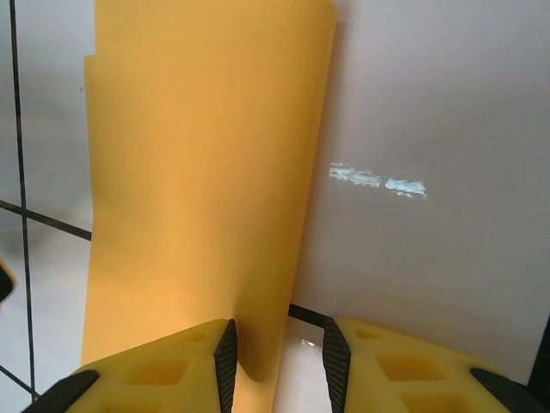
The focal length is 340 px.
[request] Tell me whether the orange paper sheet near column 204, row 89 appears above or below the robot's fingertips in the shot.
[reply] above
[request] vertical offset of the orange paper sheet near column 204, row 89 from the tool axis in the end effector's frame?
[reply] 6.0 cm up
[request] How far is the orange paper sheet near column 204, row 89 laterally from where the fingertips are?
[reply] 2.2 cm to the left
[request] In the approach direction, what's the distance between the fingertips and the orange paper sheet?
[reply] 3.5 cm
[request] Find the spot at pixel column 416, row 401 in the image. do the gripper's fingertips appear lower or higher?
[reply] higher
